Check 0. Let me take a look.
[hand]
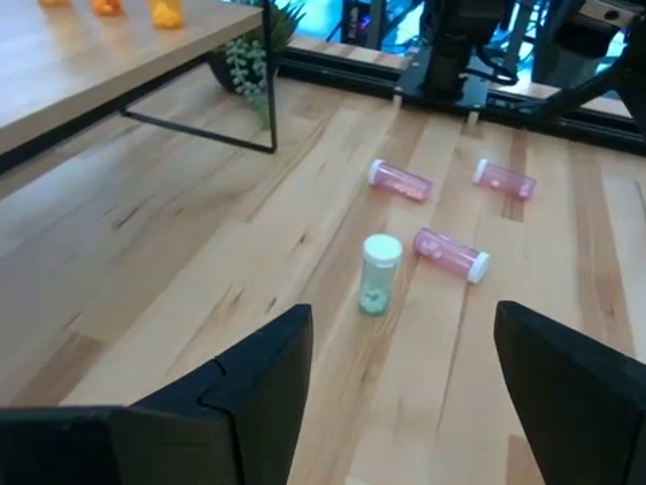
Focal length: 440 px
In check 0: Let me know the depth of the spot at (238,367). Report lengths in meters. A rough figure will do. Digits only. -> 0.07
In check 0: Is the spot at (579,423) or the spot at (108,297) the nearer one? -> spot at (579,423)
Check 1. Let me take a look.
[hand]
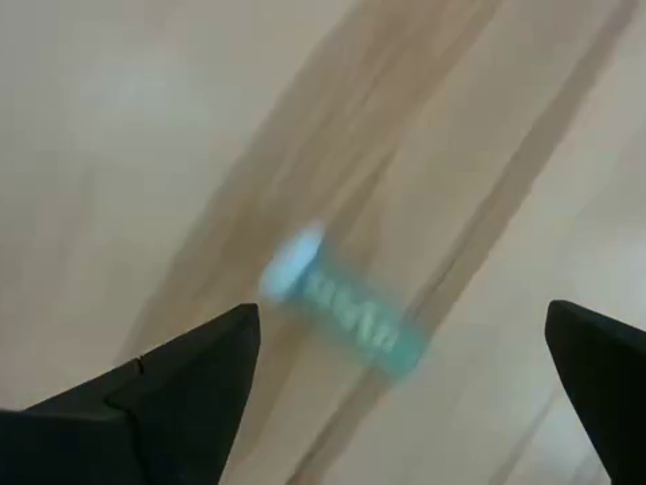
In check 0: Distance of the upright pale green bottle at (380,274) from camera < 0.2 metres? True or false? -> False
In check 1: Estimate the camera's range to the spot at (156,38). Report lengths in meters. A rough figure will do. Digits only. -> 0.16
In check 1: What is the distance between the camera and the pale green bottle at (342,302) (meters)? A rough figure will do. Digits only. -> 0.17
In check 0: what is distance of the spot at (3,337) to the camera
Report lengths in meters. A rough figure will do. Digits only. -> 0.31
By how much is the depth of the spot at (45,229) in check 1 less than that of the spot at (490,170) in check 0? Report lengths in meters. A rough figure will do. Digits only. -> 0.30
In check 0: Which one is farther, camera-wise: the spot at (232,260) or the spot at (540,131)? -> spot at (540,131)
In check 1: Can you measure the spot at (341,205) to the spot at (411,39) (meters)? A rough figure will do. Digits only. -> 0.07
